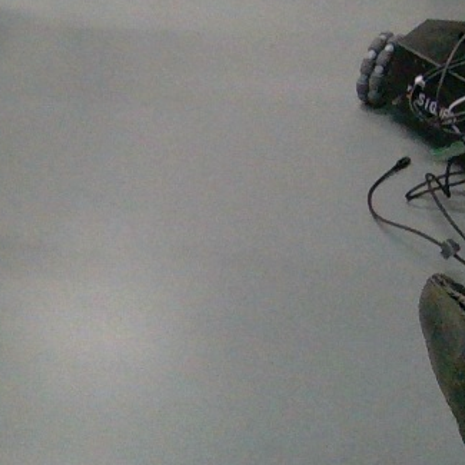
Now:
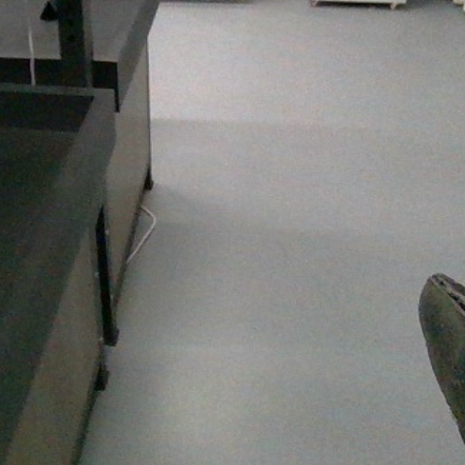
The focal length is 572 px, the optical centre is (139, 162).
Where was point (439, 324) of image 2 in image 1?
on the gripper
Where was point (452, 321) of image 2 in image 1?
on the gripper
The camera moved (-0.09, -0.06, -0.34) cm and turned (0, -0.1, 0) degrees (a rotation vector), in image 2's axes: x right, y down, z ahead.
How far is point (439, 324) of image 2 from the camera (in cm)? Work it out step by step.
Same point in image 1: it moves with the camera, so can't triangulate
Depth by eye: about 9.4 cm
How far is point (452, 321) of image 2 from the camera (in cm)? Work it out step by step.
Same point in image 1: it moves with the camera, so can't triangulate
Depth by eye: about 9.1 cm
